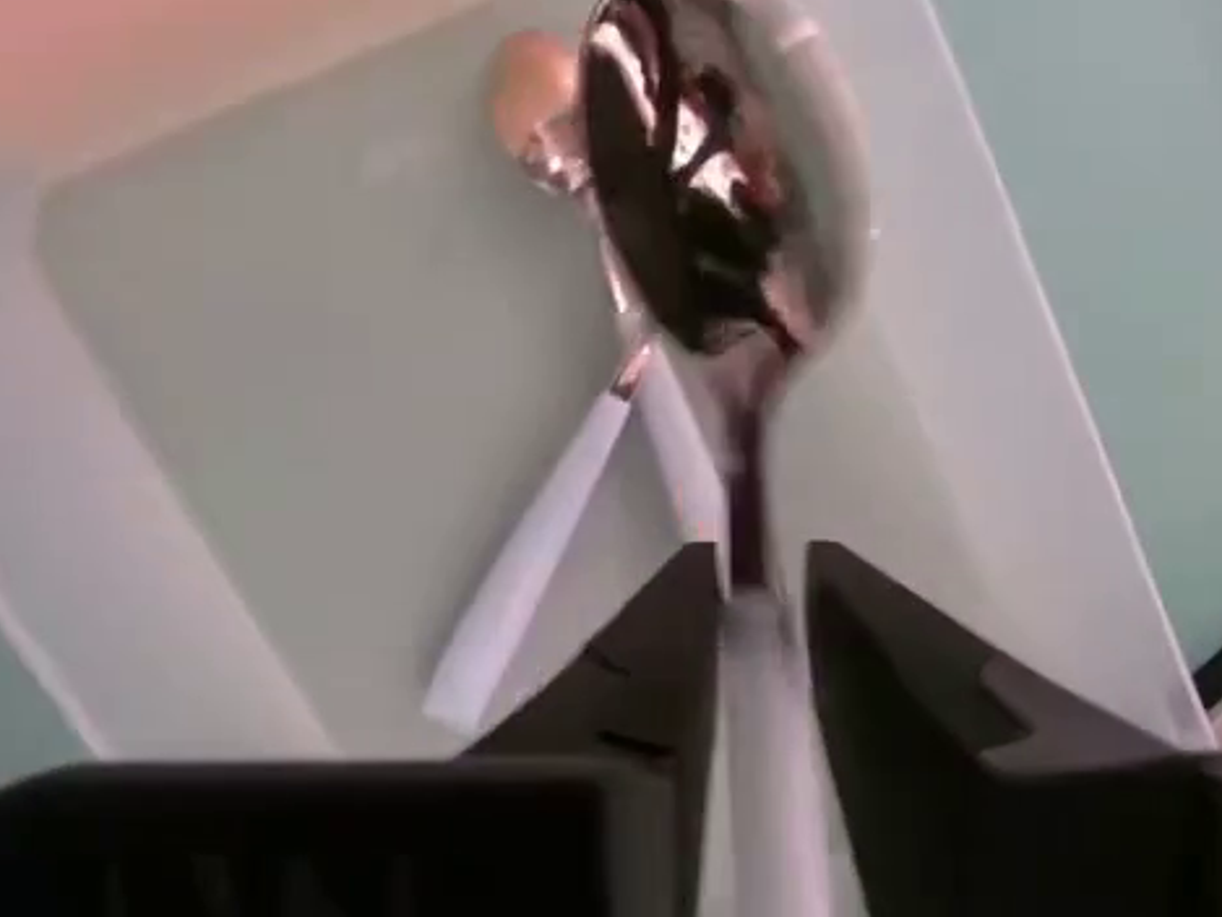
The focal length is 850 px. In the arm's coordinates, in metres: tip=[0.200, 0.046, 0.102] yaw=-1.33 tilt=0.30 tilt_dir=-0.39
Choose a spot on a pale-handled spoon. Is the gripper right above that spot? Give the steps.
Pale-handled spoon: at (710, 173)
Going straight down, the gripper lands at: (670, 472)
Offset right in the picture ≈ -0.008 m (measured in the arm's xy plane; from this camera angle, the point appears right of the landing spot)
Offset up in the picture ≈ 0.055 m
Picture right, in the arm's axes = (cos(yaw), sin(yaw)) = (cos(-1.33), sin(-1.33)) = (0.238, -0.971)
Picture up, in the arm's axes = (-sin(yaw), cos(yaw)) = (0.971, 0.238)
Move = offset right × picture right + offset up × picture up = -0.008 × (0.238, -0.971) + 0.055 × (0.971, 0.238) = (0.052, 0.021) m
Target = tip + move = (0.200, 0.046) + (0.052, 0.021) = (0.252, 0.067) m
Length of the move = √(0.052² + 0.021²) = 0.056 m
Lined up (within 0.02 m)? 0.056 ≥ 0.02, so no
